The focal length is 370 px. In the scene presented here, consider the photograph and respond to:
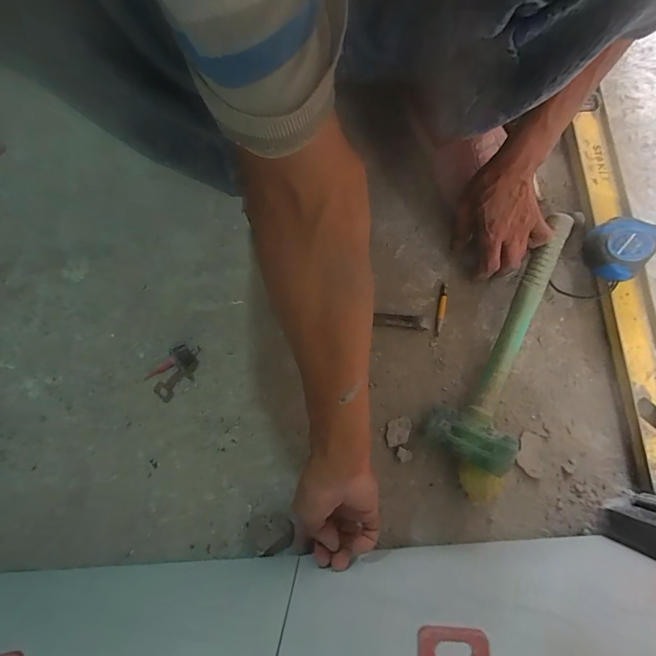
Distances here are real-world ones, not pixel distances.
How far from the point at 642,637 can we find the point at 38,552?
572 mm

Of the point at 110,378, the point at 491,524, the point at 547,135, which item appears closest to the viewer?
the point at 547,135

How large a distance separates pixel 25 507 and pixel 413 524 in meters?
0.462

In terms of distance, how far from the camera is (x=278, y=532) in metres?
0.413

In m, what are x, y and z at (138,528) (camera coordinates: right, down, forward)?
(-0.221, 0.234, 0.435)

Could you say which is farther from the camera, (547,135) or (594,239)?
(594,239)

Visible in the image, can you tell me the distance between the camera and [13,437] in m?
0.462

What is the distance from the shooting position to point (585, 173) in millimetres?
517

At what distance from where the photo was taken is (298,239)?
0.815 feet

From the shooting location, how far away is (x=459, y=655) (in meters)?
0.141

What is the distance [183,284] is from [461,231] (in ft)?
1.199

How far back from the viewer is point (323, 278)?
255 mm

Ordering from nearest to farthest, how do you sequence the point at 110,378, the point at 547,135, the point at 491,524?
the point at 547,135 < the point at 491,524 < the point at 110,378

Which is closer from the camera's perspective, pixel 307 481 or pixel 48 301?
pixel 307 481

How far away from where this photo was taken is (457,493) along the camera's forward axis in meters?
0.436

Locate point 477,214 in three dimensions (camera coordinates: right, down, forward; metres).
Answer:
(0.178, -0.136, 0.444)

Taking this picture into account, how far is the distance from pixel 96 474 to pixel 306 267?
0.390 meters

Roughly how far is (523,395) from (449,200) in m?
0.273

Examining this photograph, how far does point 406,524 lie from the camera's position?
43.4 centimetres

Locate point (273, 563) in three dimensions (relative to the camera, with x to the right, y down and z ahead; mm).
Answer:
(-62, 266, 422)

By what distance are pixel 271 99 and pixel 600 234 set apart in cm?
44.5

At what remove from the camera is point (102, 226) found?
0.524m

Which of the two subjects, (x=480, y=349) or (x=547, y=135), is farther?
(x=480, y=349)
